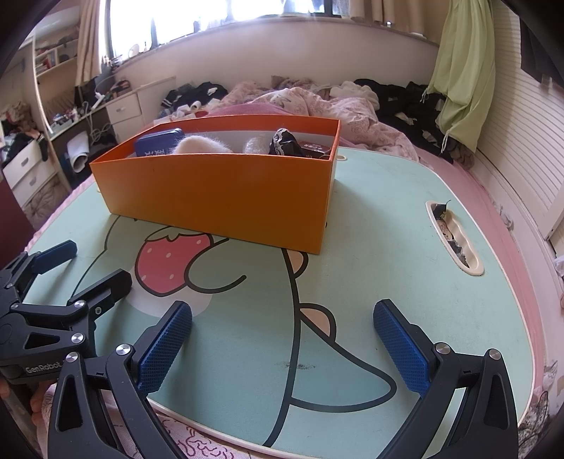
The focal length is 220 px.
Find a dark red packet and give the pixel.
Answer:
(315, 148)

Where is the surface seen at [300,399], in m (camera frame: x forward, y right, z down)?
(0.093, 0.010, 0.089)

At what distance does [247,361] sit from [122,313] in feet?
0.351

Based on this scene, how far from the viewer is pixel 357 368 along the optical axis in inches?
4.06

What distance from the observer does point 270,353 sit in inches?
4.50

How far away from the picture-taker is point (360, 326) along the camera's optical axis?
12.4cm

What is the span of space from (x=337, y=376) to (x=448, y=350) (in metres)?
0.065

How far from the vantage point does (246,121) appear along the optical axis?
0.223 m

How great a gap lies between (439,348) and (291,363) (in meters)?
0.081

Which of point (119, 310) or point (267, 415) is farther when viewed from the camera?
point (119, 310)

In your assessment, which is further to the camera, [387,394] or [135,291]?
[135,291]

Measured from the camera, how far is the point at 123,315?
12.4cm

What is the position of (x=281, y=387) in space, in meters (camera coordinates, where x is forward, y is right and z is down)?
(0.099, -0.001, 0.084)

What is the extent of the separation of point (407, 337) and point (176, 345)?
0.117 metres

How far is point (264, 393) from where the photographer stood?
0.315ft

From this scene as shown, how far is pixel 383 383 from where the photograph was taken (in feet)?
0.308

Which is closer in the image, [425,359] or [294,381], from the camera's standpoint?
[425,359]

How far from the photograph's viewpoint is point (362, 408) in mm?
85
